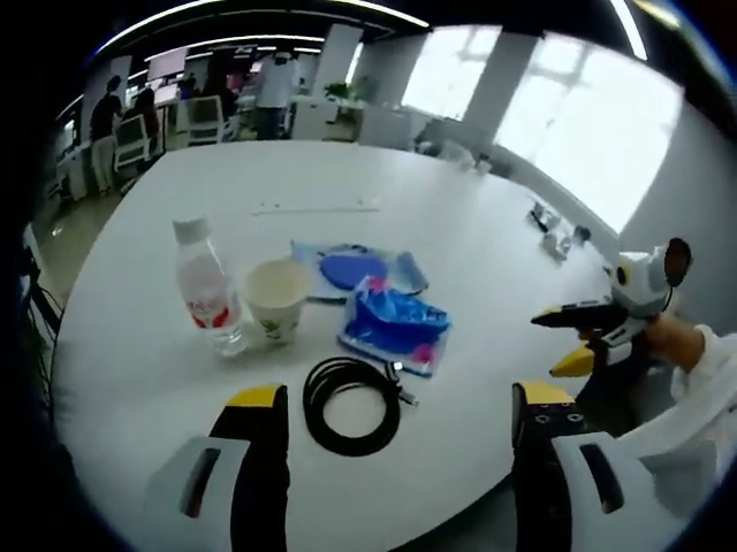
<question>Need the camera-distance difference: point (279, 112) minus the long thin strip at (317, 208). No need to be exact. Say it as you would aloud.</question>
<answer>One thousand four hundred six millimetres</answer>
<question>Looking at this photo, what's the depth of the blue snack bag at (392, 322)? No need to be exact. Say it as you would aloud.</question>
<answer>Three hundred one millimetres</answer>
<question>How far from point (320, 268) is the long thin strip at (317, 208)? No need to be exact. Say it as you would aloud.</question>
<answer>Two hundred millimetres</answer>
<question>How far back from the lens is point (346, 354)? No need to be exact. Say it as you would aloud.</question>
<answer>Two hundred eighty-nine millimetres</answer>
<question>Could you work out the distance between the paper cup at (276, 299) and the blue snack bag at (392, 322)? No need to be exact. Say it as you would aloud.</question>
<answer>One hundred forty-one millimetres</answer>
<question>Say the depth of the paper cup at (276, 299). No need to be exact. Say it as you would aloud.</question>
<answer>Two hundred thirty-five millimetres</answer>
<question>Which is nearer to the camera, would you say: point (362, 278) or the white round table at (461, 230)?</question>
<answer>Point (362, 278)</answer>
